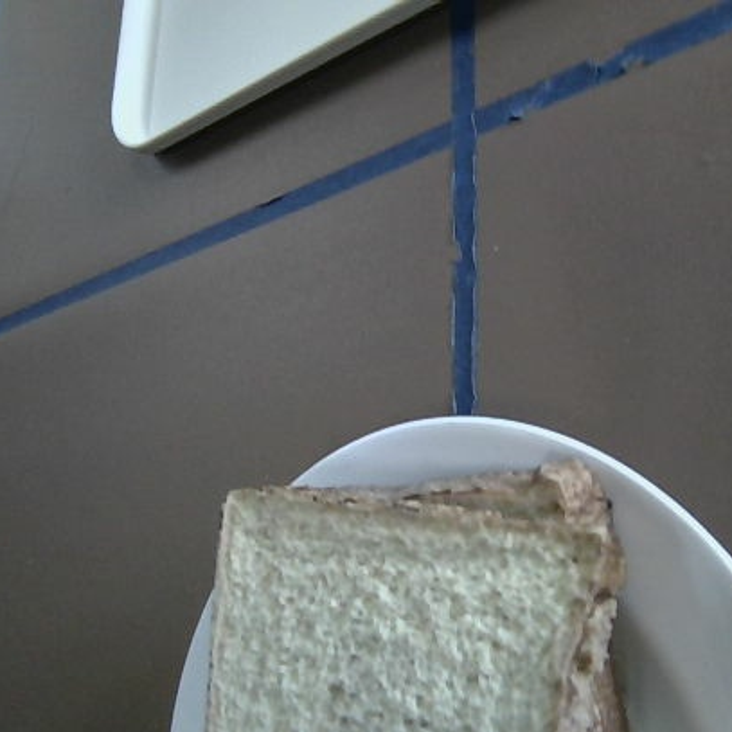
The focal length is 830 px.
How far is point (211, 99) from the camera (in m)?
0.364
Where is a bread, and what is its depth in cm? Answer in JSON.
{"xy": [407, 655], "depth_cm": 19.0}
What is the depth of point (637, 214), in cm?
23.9
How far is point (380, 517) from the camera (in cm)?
19.7
